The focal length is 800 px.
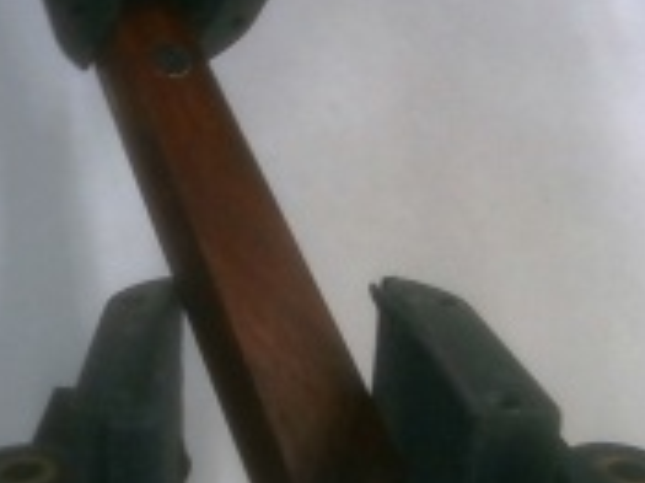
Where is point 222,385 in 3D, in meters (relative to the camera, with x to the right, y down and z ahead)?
(-0.010, 0.014, 0.079)

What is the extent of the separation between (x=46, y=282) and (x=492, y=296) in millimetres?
94

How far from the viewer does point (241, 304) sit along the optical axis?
8.5 cm

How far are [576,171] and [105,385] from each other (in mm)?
155

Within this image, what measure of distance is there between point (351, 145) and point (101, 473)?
0.11 meters

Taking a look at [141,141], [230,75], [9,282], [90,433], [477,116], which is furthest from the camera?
[477,116]

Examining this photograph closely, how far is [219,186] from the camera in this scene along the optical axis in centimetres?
9.7

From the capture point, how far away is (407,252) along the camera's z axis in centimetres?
16.8

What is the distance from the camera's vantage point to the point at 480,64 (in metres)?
0.20

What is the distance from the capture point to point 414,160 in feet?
0.58

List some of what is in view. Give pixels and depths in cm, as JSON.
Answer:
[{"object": "handle", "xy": [241, 270], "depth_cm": 9.2}]

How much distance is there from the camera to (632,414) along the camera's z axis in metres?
0.18

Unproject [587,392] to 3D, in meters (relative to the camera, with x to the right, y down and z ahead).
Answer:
(0.056, 0.033, 0.179)

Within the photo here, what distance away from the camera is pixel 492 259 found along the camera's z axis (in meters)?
0.18

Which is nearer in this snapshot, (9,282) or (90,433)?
(90,433)

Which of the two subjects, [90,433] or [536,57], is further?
[536,57]

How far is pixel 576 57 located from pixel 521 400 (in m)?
0.17

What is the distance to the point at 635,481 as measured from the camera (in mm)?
70
